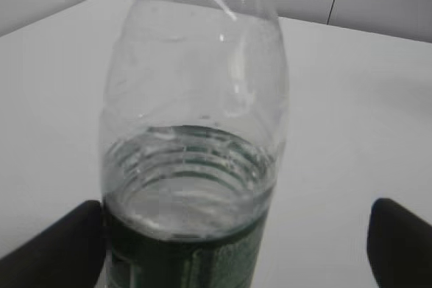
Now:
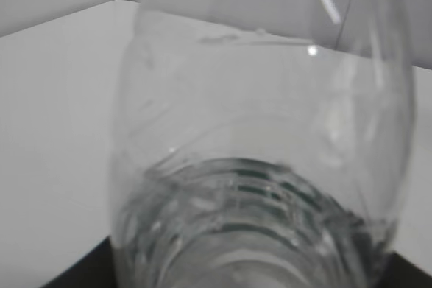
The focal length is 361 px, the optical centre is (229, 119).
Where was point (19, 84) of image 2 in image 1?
[35, 73]
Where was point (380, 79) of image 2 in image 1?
[365, 51]
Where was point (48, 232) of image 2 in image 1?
[72, 190]
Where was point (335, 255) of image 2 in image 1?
on the gripper
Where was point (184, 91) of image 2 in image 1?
[180, 72]
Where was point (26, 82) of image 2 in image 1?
[40, 71]
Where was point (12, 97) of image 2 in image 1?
[31, 85]
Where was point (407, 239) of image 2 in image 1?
[367, 186]
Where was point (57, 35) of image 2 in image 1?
[63, 27]
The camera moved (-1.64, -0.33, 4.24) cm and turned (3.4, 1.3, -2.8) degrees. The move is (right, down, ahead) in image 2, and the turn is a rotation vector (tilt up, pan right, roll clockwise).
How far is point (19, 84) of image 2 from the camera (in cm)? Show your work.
Same point in image 1: (35, 73)
Lens distortion: small
Corrected for the turn = (35, 73) rotated by (-3.4, -1.3, 2.8) degrees = (28, 85)
Shift in x = 28 - 19 = 9 px, too small to triangulate
Depth: about 30.5 cm
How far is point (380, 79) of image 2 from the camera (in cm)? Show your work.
Same point in image 1: (365, 51)
Lens distortion: small
Corrected for the turn = (365, 51) rotated by (-3.4, -1.3, 2.8) degrees = (357, 80)
Shift in x = 357 - 380 = -23 px
Pixels from centre = 357 - 229 = 128 px
Depth = (focal length * move right - pixels from centre * move ahead) / shift = (361 * (-1.64) - 128 * 4.24) / (-23) = (-592.04 - 542.72) / (-23) = -1134.76 / (-23) = 49.3 cm
